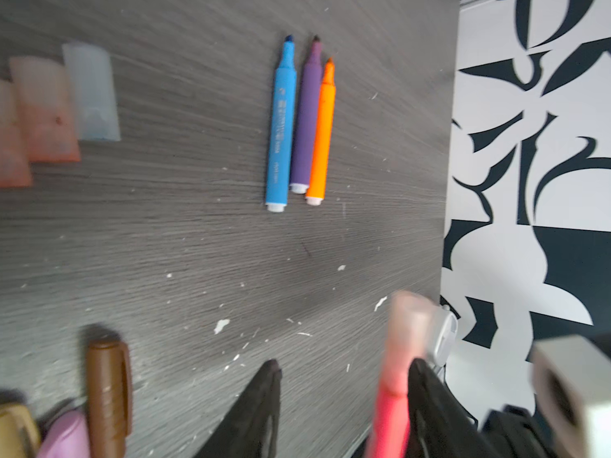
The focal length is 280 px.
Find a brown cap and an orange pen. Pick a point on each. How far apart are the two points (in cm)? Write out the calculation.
Brown cap: pixel (108, 393), depth ~ 13.0 cm
Orange pen: pixel (323, 132), depth ~ 23.4 cm
Offset across the image ~ 17.3 cm
Depth offset = 23.4 - 13.0 = 10.4 cm
Straight-line distance = sqrt(offset across the image**2 + depth offset**2) = sqrt(17.3**2 + 10.4**2) = 20.2 cm
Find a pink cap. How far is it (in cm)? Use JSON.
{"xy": [65, 445], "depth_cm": 11.8}
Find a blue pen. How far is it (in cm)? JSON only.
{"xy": [281, 124], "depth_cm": 20.1}
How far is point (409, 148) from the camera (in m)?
0.42
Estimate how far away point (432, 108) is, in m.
0.49
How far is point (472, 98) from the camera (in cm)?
62.9
